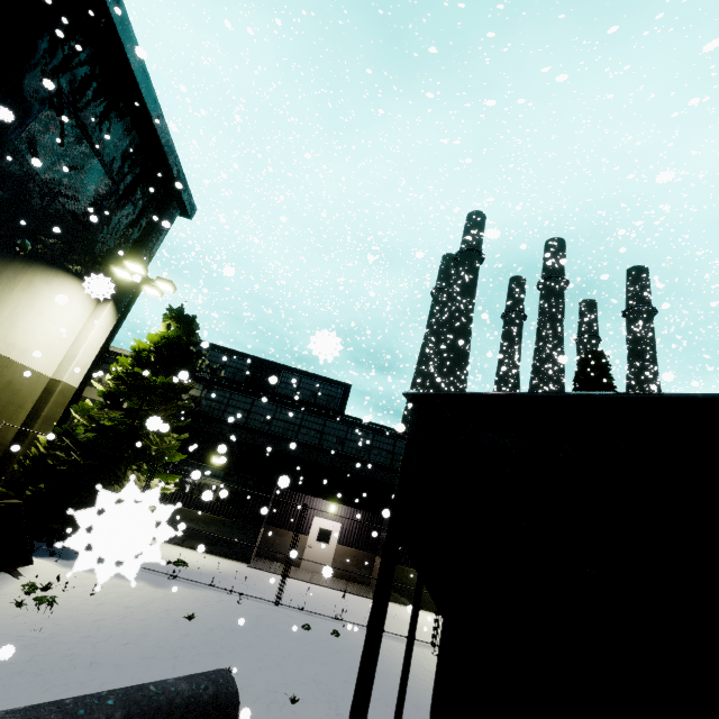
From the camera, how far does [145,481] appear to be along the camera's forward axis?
13148 mm

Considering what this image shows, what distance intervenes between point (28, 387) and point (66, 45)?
37.2 ft

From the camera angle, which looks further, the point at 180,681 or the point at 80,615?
the point at 80,615

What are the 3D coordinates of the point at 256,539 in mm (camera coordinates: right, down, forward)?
(-4714, 8268, 16484)

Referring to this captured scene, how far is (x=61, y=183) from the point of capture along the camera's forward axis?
40.3 feet

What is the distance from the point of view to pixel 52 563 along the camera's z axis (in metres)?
9.93

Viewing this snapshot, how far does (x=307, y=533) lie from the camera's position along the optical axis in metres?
18.7

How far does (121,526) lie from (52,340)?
17.5 metres

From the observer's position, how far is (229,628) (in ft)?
29.2

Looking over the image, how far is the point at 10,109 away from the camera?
9945 mm

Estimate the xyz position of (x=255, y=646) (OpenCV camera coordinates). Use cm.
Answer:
(-240, 664, 831)

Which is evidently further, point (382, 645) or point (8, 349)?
point (8, 349)

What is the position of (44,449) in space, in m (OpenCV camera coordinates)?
(-10.69, 3.07, 12.20)

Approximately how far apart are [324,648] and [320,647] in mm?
91

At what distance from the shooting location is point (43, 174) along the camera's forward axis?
11.6m

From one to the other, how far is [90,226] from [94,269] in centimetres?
173

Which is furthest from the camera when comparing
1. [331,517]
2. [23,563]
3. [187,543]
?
[331,517]

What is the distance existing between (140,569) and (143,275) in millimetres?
10880

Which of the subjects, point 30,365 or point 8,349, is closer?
point 8,349

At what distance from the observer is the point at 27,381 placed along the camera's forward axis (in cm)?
1318

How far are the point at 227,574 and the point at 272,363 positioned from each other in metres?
12.0

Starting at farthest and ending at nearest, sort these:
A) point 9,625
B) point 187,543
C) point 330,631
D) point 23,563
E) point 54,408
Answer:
point 187,543 → point 54,408 → point 330,631 → point 23,563 → point 9,625

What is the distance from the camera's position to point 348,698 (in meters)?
7.18
